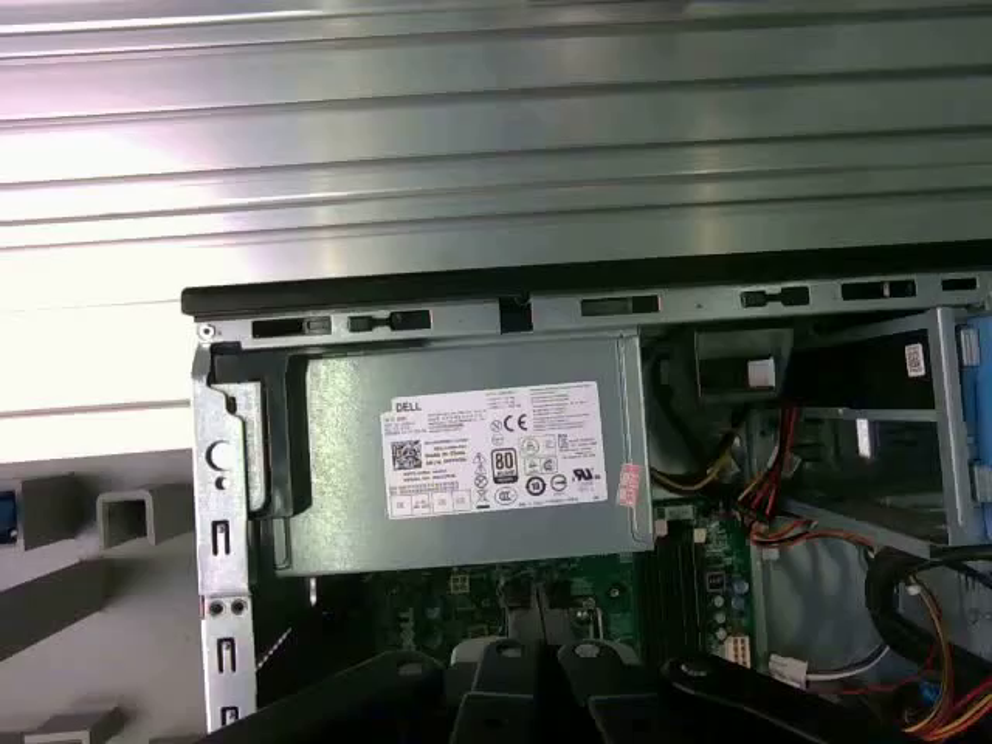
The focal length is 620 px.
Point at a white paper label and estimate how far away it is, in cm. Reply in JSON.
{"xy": [512, 448], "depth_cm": 21.5}
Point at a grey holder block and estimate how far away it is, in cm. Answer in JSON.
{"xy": [157, 512], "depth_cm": 32.7}
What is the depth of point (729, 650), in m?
0.34
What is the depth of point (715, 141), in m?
0.38
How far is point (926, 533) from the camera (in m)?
0.23
